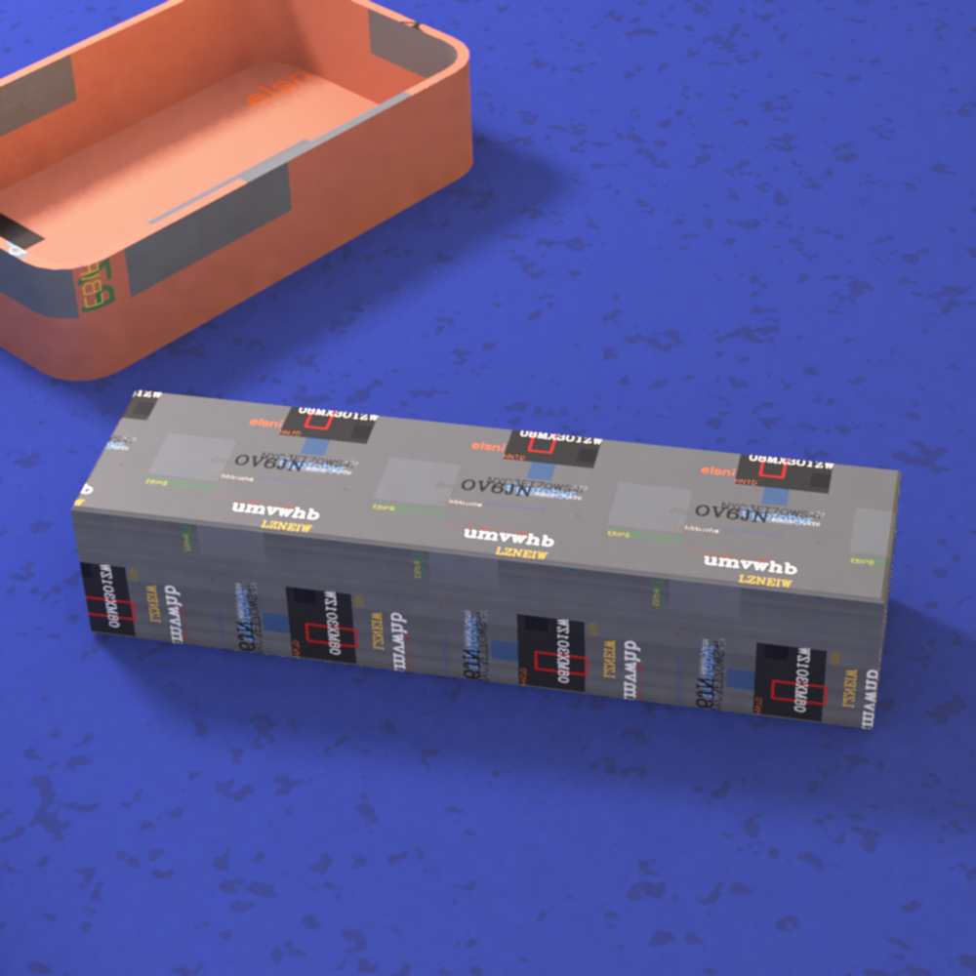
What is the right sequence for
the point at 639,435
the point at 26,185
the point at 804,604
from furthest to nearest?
the point at 26,185
the point at 639,435
the point at 804,604

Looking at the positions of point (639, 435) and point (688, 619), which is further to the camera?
point (639, 435)

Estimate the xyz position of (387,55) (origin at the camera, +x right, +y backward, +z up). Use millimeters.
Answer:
(-29, -726, 127)

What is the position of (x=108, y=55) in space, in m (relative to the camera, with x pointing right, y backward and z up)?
(-0.110, -0.716, 0.125)

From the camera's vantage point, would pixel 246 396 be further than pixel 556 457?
Yes

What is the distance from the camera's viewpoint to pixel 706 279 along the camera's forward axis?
66.6cm

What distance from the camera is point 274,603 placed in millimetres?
541

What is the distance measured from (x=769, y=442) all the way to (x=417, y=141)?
14.8 cm

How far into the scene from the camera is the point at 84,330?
2.060 ft

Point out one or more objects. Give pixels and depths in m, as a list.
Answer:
- box [494,555]: 0.520 m

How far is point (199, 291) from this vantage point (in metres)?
0.650

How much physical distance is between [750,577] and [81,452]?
7.39 inches

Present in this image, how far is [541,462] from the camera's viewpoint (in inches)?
21.43

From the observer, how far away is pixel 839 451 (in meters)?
0.605

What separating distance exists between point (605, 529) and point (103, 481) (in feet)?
0.366

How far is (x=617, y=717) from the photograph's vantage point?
53.3cm

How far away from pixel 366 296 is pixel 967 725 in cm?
21.8

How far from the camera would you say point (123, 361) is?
640 millimetres
